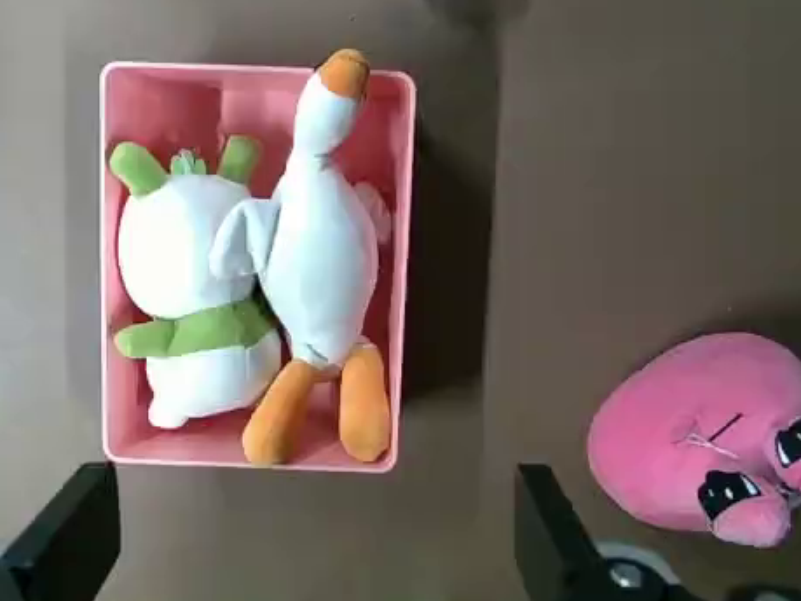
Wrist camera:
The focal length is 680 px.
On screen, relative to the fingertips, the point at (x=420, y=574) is lower.
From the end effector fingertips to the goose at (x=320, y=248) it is 0.382 meters.
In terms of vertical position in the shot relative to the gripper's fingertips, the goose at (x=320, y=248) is further up.
